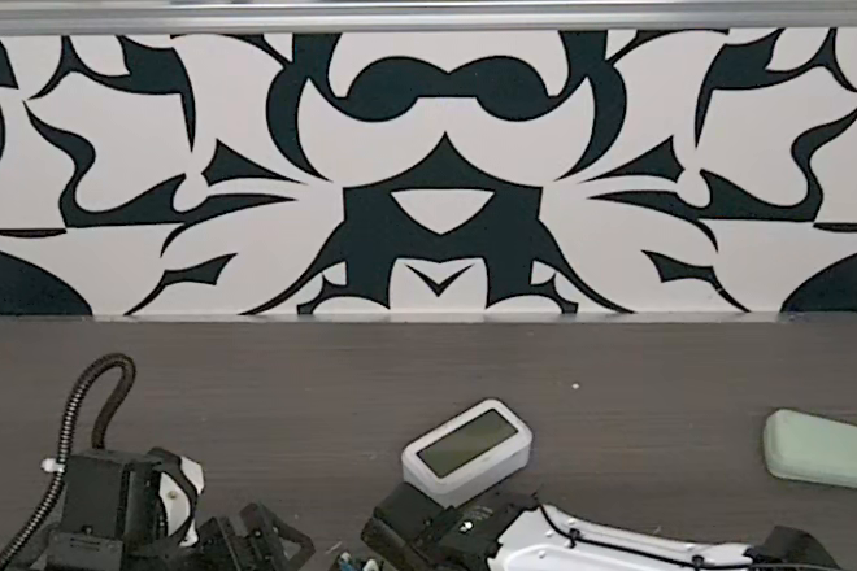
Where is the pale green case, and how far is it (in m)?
(822, 447), 1.083 m
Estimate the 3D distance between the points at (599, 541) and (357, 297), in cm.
69.4
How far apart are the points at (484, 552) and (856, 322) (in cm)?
82.2
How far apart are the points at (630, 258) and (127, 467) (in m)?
0.772
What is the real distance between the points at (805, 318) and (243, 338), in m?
0.730
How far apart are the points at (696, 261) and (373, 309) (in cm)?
41.0
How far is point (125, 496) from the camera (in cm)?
65.0
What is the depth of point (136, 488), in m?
0.659
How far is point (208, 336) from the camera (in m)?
1.261
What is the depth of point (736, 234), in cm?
118.8
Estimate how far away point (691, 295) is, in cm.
125.8
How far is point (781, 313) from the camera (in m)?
1.279
